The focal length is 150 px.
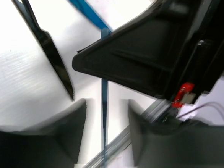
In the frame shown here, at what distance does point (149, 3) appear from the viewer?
33.7cm

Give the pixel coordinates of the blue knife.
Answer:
(104,102)

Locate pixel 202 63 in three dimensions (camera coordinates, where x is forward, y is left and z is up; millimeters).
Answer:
(96, -59, 13)

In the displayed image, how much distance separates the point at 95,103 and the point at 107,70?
0.614 ft

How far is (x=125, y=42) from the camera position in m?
0.111

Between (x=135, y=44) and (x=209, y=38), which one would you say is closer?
(x=209, y=38)

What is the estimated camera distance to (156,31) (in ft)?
0.341

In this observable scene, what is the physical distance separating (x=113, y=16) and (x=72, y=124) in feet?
0.790

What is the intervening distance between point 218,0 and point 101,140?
32.2cm

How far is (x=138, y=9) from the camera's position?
319 millimetres

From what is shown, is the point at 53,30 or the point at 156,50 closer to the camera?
the point at 156,50

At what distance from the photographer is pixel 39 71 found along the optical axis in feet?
0.708

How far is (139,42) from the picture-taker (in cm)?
10.9

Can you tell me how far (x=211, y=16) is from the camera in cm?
8.6

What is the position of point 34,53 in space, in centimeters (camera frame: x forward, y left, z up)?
(20.5, 10.7, 4.2)

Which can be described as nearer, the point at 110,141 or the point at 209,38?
the point at 209,38

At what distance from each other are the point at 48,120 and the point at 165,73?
20.5 cm

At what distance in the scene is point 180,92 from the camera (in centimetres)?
10.6
